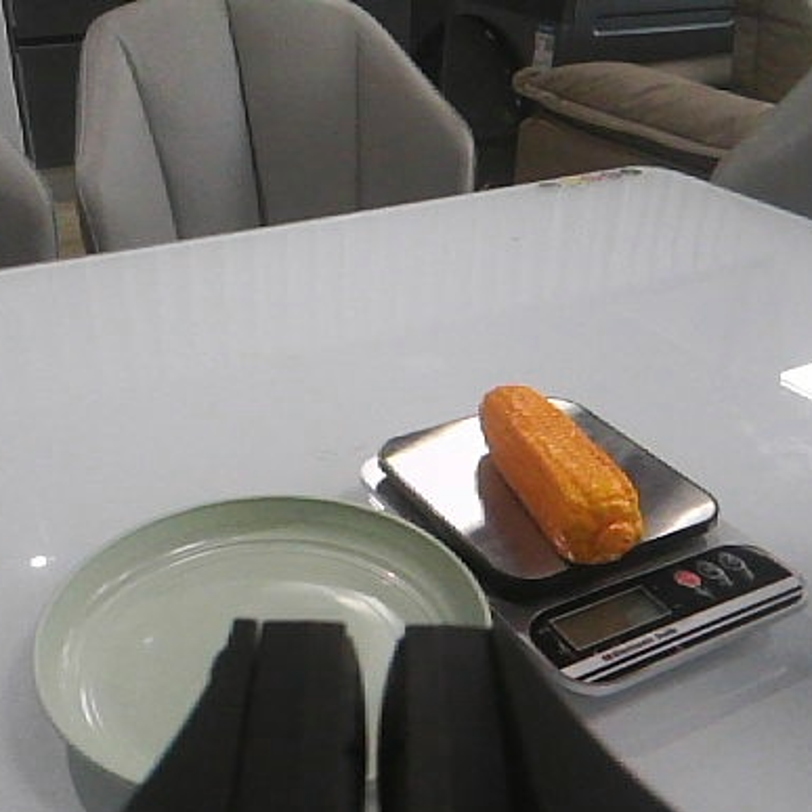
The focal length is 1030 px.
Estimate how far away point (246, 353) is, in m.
0.750
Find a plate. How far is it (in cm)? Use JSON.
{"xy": [135, 628], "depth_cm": 47.6}
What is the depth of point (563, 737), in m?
0.089
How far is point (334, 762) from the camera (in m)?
0.088
